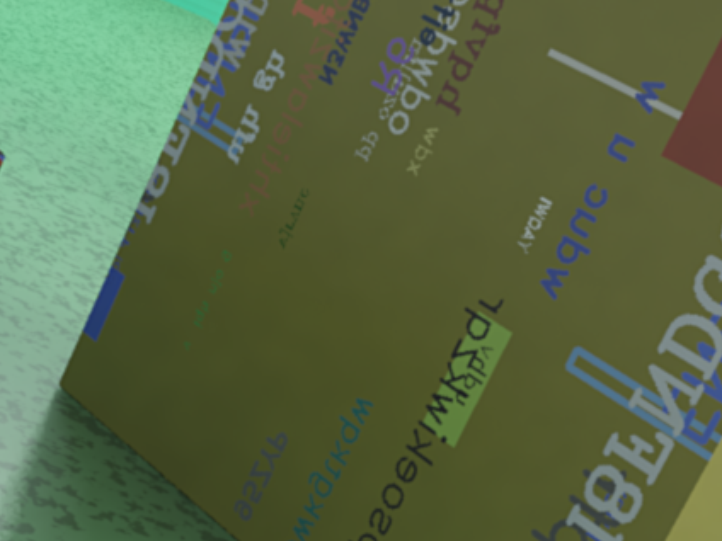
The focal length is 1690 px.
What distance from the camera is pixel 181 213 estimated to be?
1.300ft

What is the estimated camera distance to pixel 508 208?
0.340 metres

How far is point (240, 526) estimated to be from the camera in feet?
1.220

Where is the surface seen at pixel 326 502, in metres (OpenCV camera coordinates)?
(-0.007, 0.049, 0.358)

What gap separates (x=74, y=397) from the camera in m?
0.411

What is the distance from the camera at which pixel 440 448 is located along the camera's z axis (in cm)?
34.2

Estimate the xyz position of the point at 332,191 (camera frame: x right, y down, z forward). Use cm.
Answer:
(-0.6, -1.7, 36.9)

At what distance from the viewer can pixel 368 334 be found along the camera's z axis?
1.172ft

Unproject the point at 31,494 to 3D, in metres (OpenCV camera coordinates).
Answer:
(-0.068, 0.046, 0.346)

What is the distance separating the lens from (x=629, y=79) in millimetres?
327

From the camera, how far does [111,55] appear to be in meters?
1.021

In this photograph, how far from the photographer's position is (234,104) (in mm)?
391
